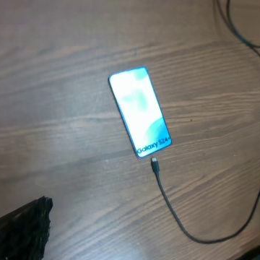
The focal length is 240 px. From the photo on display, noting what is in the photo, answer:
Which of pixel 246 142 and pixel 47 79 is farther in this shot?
pixel 246 142

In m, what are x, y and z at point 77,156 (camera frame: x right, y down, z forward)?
(-0.085, 0.044, 0.409)

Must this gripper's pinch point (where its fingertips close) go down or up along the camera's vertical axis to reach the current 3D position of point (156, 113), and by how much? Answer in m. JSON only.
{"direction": "up", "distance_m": 0.066}

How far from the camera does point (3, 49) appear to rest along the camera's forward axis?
38.7 centimetres

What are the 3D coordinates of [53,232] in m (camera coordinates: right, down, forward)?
(-0.119, 0.162, 0.391)

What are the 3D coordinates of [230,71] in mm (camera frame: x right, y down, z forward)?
(232, -136, 514)

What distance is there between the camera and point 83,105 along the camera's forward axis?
1.365ft

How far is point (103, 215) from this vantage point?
1.361 ft

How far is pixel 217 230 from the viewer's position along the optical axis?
18.82 inches

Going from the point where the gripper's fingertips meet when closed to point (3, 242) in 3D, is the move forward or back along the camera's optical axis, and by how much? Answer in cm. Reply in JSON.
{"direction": "back", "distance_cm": 2.1}

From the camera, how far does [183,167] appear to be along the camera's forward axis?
46.4cm

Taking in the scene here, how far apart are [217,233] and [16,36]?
1.715ft

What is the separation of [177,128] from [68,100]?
0.686 feet

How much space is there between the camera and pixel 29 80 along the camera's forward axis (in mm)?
395

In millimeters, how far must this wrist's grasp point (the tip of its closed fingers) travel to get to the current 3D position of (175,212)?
388

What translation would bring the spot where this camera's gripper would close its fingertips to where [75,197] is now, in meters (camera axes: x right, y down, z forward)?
(-0.102, 0.077, 0.310)

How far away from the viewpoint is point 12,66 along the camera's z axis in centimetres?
38.9

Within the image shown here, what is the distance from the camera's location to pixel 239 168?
50.5 centimetres

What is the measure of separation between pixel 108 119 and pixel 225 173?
282 millimetres

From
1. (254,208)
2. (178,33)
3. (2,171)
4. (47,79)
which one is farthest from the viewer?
(254,208)

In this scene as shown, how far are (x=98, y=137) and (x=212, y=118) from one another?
245 millimetres

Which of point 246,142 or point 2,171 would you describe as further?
point 246,142

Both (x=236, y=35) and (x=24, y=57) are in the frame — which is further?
(x=236, y=35)

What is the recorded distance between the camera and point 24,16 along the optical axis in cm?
39.8

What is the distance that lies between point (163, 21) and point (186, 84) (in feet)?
0.441

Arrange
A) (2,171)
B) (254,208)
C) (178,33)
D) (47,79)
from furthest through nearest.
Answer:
1. (254,208)
2. (178,33)
3. (47,79)
4. (2,171)

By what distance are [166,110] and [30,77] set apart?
24.1cm
